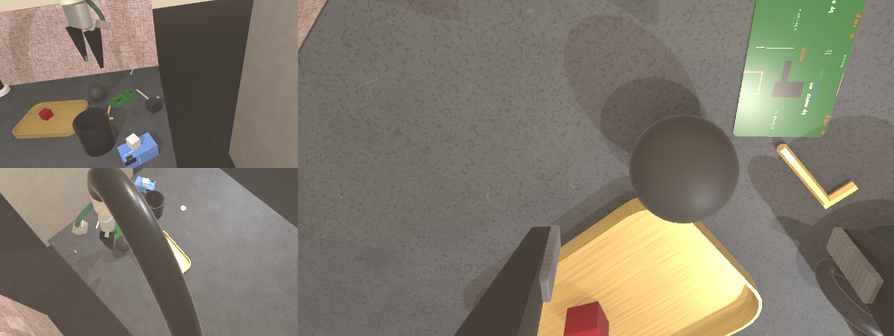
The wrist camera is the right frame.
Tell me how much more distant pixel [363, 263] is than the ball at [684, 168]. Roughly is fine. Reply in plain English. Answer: Behind the ball at [684, 168], at a greater camera distance, sits pixel [363, 263], by 0.11m.
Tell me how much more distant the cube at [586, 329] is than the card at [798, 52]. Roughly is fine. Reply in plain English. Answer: Behind the card at [798, 52], at a greater camera distance, sits the cube at [586, 329], by 0.08m.
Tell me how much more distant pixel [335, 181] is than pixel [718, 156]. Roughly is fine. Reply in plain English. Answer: Behind pixel [718, 156], at a greater camera distance, sits pixel [335, 181], by 0.08m.
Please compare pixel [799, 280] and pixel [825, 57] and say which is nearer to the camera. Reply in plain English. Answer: In the depth comparison of pixel [799, 280] and pixel [825, 57], the closer one is pixel [825, 57].
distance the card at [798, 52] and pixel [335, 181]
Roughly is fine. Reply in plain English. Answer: The card at [798, 52] and pixel [335, 181] are 0.28m apart.
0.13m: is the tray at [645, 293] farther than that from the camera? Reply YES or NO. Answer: YES
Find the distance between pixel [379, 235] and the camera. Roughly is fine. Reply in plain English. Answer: Measured from the camera, pixel [379, 235] is 0.26m away.
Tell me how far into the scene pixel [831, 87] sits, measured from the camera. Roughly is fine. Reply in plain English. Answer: Pixel [831, 87] has a depth from the camera of 0.19m.
